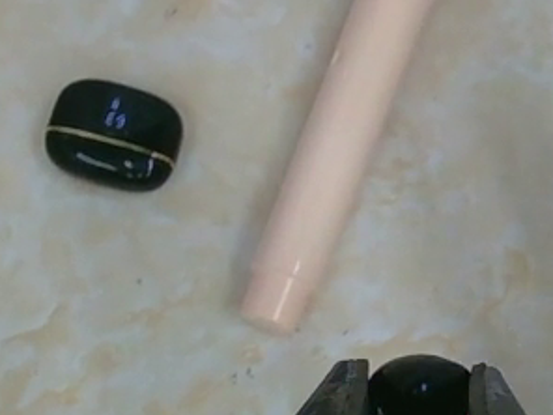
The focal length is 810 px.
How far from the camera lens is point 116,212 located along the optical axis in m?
0.369

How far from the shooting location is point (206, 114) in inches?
15.32

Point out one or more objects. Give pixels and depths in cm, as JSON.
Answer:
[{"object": "charging case", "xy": [113, 135], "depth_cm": 35.5}, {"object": "peach-coloured handle", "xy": [348, 116], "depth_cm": 36.3}]

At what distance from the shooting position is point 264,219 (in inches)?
14.81

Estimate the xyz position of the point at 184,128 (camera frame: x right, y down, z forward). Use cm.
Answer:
(-4.0, -3.5, 38.5)

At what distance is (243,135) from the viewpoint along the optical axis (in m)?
0.388

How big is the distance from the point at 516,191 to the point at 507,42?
0.084m

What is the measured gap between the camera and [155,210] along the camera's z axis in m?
0.371

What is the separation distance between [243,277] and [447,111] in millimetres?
134

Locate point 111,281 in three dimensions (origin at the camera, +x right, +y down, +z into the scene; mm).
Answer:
(-69, 32, 359)

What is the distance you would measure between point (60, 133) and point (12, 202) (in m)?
0.037

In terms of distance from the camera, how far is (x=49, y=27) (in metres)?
0.393

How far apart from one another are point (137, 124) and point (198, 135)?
3.6cm

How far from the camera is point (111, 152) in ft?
1.165

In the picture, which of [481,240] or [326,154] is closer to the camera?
[326,154]

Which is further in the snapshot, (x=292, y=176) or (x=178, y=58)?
(x=178, y=58)

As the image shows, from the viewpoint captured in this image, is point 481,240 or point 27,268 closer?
point 27,268

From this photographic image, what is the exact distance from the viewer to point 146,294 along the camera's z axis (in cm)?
35.9
